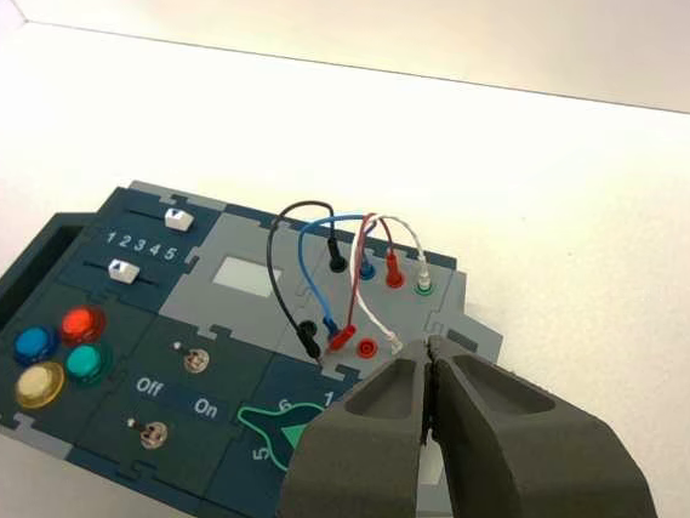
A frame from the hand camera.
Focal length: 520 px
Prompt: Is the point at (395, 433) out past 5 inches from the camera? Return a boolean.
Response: False

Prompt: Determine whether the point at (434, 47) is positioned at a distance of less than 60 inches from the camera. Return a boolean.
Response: True

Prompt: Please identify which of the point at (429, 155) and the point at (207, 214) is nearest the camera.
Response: point at (207, 214)

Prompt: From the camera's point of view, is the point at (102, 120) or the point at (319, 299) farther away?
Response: point at (102, 120)

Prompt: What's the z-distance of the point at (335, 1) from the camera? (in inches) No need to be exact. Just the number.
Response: 23

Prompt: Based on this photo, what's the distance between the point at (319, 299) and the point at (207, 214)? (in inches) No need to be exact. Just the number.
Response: 5

